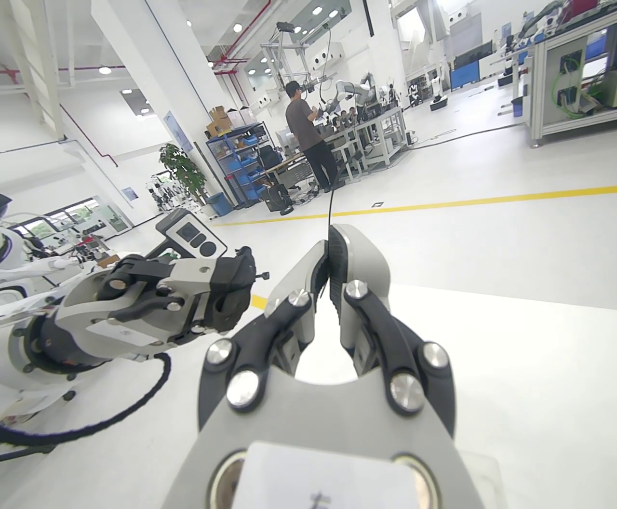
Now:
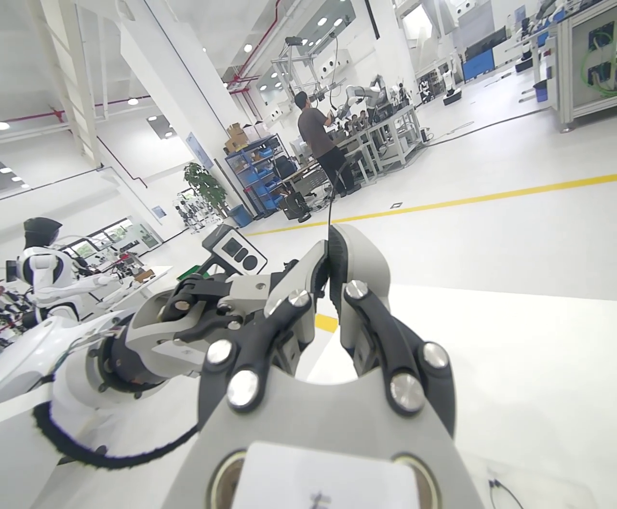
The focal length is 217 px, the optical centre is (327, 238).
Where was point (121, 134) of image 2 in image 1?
[89, 105]
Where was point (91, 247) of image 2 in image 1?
[49, 226]
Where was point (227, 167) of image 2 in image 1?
[208, 151]
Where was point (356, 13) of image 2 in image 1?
[352, 7]
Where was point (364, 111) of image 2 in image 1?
[353, 108]
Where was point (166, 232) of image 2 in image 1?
[137, 215]
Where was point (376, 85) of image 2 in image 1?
[366, 83]
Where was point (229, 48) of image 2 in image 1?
[217, 25]
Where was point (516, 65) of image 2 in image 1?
[499, 80]
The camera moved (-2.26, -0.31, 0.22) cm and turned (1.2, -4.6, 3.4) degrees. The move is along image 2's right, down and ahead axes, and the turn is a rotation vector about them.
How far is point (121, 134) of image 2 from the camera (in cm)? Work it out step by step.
Match in image 1: (89, 105)
Lens distortion: small
With the camera's turn undone = (89, 105) rotated by (-1.2, 4.6, -3.4) degrees = (120, 134)
Shift in x = 120 - 121 = -1 px, too small to triangulate
Estimated depth ≈ 557.3 cm
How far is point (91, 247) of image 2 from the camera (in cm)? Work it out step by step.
Match in image 1: (49, 226)
Lens distortion: small
With the camera's turn undone = (49, 226) rotated by (-1.2, 4.6, -3.4) degrees = (91, 246)
Shift in y = 246 - 247 = -1 px, too small to triangulate
Estimated depth ≈ 496.4 cm
